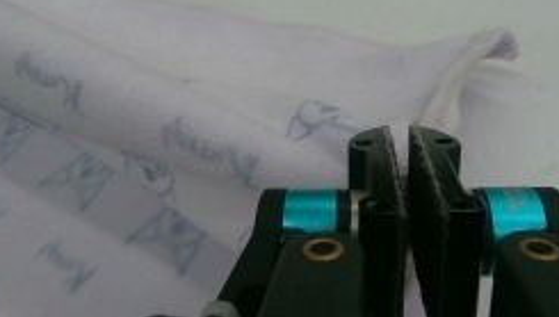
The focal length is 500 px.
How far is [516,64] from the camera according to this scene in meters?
0.203

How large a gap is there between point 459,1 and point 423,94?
78 mm

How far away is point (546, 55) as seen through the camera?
203 mm

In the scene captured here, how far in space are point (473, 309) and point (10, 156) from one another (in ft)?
0.709

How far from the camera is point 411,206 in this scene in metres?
0.093

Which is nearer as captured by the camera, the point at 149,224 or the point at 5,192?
the point at 149,224

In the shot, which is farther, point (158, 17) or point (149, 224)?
point (158, 17)

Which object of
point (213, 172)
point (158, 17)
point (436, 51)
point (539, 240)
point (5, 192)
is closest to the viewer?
point (539, 240)

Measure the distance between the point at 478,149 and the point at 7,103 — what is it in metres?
0.200

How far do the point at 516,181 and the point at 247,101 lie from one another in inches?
4.39

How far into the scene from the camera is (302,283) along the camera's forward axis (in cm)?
6.3

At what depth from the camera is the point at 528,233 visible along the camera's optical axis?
69mm

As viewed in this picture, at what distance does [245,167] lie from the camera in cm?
16.5

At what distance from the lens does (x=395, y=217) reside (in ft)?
0.253

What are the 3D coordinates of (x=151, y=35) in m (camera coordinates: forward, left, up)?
(0.258, 0.063, 0.062)

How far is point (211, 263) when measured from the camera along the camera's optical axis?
17.8cm

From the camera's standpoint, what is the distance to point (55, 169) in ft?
0.729

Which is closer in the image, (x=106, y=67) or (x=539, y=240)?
(x=539, y=240)

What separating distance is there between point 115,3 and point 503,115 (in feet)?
0.688

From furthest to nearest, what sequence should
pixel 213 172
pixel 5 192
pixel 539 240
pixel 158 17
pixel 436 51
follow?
pixel 158 17, pixel 5 192, pixel 436 51, pixel 213 172, pixel 539 240

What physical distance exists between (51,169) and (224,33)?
9.9cm

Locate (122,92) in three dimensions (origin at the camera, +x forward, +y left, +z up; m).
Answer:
(0.188, 0.056, 0.024)

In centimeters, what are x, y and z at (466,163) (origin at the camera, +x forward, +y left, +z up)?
(17.9, -7.1, -0.2)
